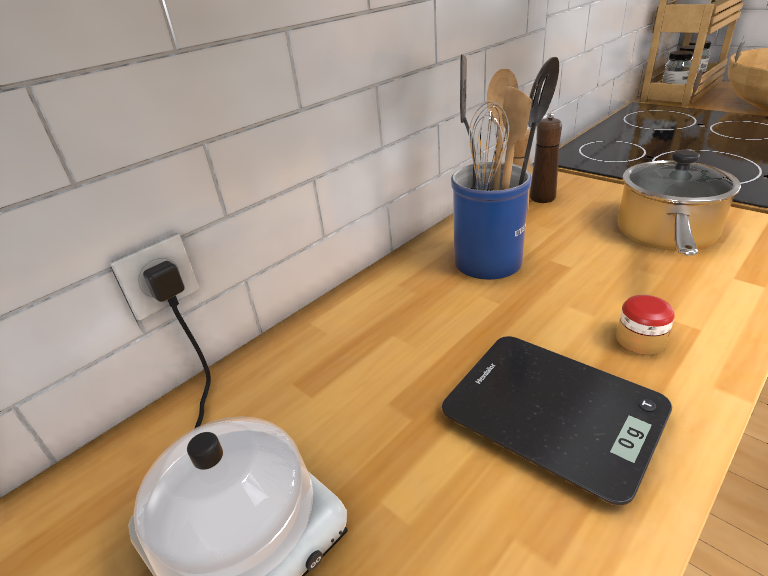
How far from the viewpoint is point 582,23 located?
46.35 inches

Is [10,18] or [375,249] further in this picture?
[375,249]

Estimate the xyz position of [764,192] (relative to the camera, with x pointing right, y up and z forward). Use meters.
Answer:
(0.759, 0.191, 0.988)

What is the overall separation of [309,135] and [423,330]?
32.7 cm

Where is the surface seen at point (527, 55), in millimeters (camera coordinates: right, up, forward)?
(304, 493, 1049)

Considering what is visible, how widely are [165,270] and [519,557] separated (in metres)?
0.482

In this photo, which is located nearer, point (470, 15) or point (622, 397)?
point (622, 397)

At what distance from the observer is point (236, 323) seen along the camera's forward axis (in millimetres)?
721

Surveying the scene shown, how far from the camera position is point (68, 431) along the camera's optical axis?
591 mm

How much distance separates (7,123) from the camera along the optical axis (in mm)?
453

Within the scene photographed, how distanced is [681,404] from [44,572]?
707 millimetres

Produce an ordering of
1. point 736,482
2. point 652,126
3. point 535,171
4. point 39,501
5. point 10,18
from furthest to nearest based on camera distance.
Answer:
point 736,482, point 652,126, point 535,171, point 39,501, point 10,18

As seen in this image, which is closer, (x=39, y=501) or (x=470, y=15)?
(x=39, y=501)

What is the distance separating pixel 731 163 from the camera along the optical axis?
3.659 feet

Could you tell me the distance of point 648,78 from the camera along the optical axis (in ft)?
5.009

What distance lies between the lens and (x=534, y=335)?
2.323 ft

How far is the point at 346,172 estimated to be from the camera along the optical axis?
2.561 feet

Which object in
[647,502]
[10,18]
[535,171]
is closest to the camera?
[10,18]

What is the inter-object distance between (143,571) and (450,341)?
0.450 m

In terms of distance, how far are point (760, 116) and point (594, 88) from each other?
1.503 feet

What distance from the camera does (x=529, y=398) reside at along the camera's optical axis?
590 mm

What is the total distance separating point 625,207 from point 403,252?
408 millimetres

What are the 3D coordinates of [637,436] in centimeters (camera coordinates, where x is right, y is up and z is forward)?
(27.3, -16.0, 53.2)
